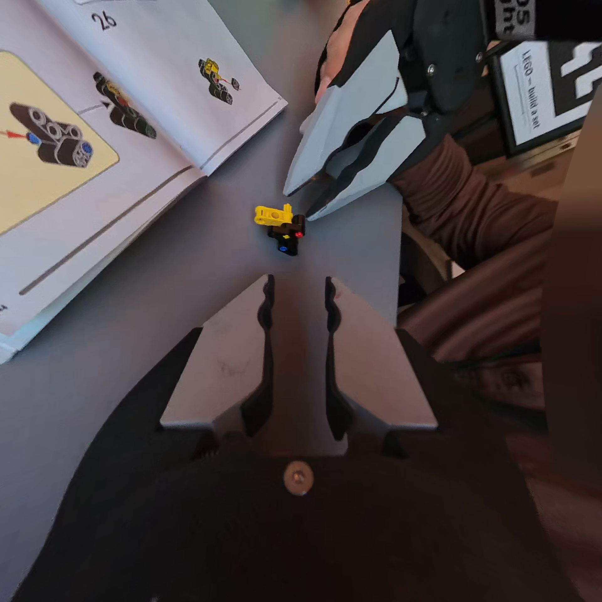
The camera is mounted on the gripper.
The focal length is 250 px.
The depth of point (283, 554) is 41 mm.
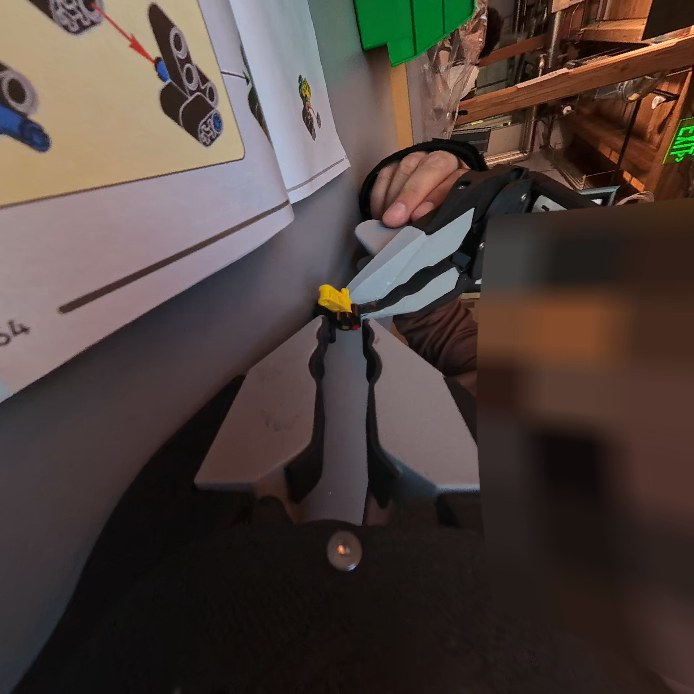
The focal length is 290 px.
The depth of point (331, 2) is 212 mm.
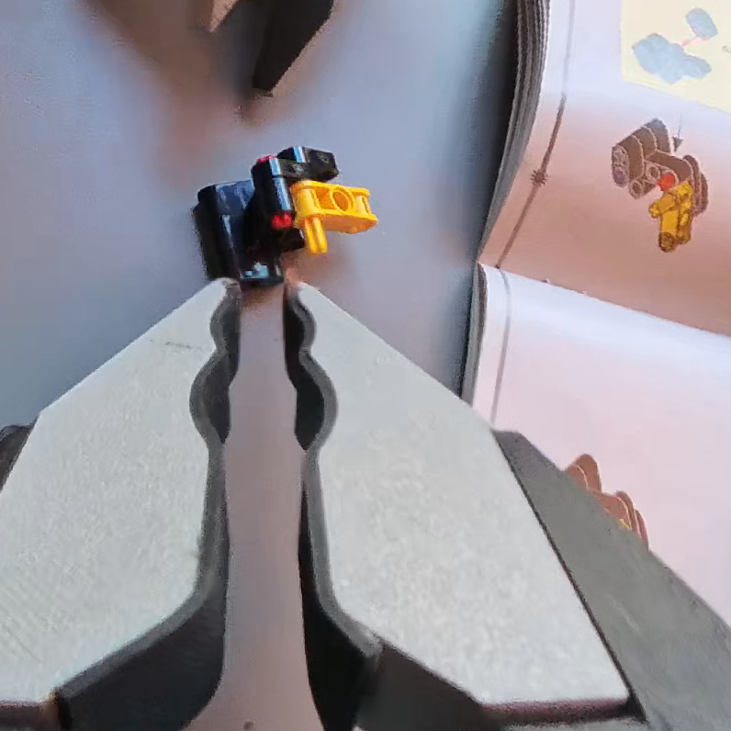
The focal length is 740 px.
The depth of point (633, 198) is 189 mm.
